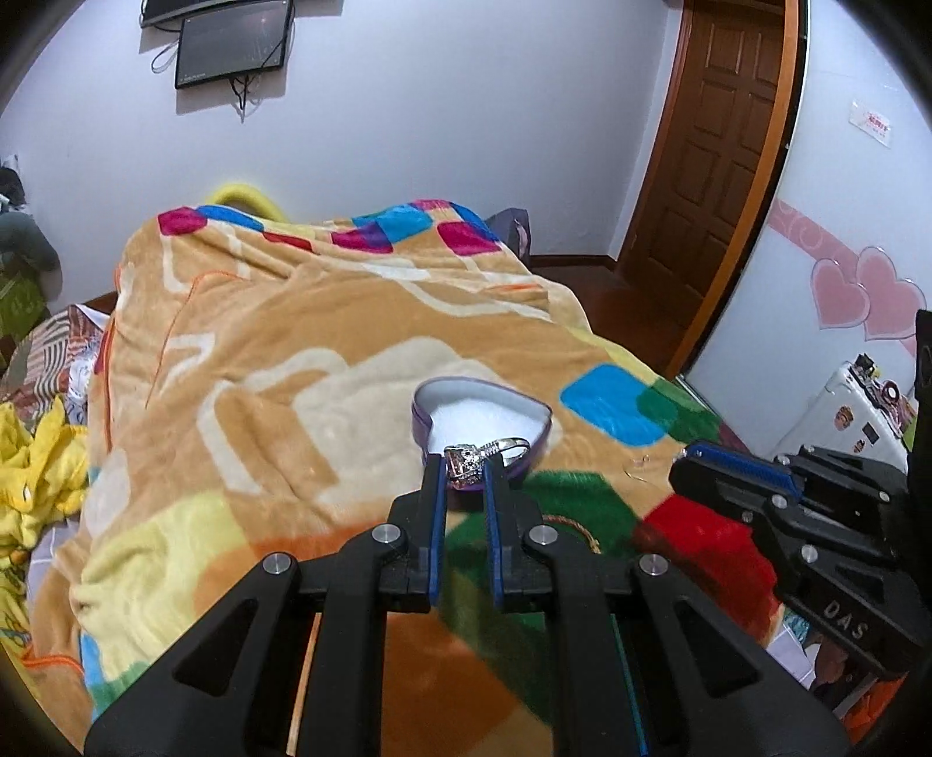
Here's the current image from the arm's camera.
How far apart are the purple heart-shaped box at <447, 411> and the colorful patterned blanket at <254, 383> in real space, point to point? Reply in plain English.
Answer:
Straight line: 16.8 cm.
